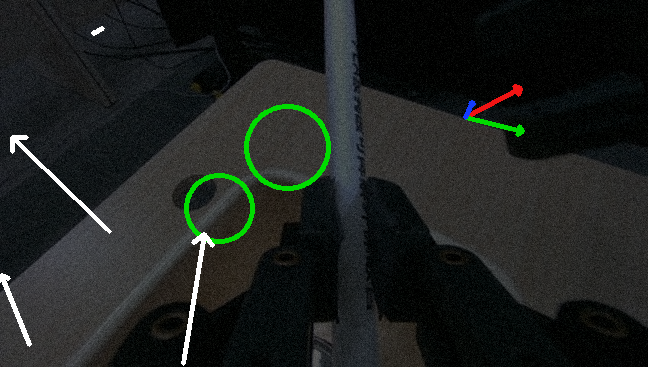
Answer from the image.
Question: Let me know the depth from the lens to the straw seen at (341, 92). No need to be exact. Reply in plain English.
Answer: From the look of it, the straw seen at (341, 92) is 10 cm from the camera.

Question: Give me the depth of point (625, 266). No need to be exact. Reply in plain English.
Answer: Point (625, 266) sits 30 cm from the camera.

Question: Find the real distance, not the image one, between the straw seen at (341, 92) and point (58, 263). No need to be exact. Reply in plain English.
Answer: The segment joining the straw seen at (341, 92) and point (58, 263) has a length of 37 cm.

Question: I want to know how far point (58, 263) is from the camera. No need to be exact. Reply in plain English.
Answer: The estimated depth of point (58, 263) from the camera is 33 cm.

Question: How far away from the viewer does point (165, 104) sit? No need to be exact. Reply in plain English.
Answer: The picture puts point (165, 104) at a depth of 152 cm.

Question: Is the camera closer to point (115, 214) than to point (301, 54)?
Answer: Yes

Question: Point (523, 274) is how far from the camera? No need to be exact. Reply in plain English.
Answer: The picture puts point (523, 274) at a depth of 30 cm.

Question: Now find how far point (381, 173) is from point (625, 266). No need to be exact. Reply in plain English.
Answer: From point (625, 266) to point (381, 173) it is 24 cm.

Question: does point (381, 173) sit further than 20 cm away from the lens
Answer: Yes

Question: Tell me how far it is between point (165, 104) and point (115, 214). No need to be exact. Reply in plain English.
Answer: The distance of point (165, 104) from point (115, 214) is about 133 cm.

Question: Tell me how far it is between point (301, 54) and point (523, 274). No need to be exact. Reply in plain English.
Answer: The direct distance between point (301, 54) and point (523, 274) works out to 146 cm.

